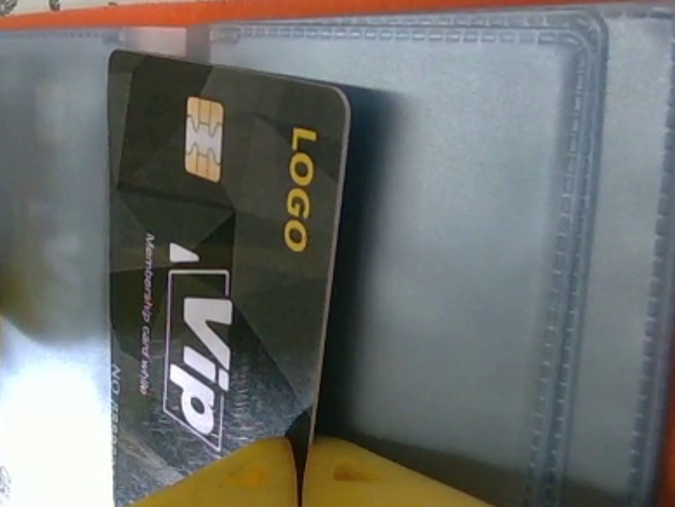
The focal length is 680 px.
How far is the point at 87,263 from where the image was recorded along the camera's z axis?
12.1cm

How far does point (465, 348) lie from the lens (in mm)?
84

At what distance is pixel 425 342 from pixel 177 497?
0.04 m

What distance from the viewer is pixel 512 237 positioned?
0.08 m

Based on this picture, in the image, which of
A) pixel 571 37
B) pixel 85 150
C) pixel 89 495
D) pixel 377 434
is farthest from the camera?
pixel 89 495

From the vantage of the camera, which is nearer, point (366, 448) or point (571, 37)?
point (571, 37)

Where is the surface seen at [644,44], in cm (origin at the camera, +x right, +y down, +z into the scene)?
(3.1, -2.1, 6.9)

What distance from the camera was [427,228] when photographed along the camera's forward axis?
0.08m

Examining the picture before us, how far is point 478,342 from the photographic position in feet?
0.27

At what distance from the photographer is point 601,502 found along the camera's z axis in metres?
0.08

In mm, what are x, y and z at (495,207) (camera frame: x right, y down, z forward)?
(18, -5, 79)

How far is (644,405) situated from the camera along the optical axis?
0.08m

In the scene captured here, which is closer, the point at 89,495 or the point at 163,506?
the point at 163,506

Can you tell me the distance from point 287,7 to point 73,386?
0.282 feet

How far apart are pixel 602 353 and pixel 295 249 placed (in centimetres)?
3.8

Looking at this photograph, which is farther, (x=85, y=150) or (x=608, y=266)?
(x=85, y=150)

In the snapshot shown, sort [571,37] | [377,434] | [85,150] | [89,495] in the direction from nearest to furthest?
[571,37], [377,434], [85,150], [89,495]

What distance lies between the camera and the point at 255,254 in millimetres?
92

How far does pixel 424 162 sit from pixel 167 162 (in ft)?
0.13

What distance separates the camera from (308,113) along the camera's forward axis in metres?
0.08

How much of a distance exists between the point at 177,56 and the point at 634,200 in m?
0.07

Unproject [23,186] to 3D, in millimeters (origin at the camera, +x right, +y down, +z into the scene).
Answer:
(-63, -13, 131)

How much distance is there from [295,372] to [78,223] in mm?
56
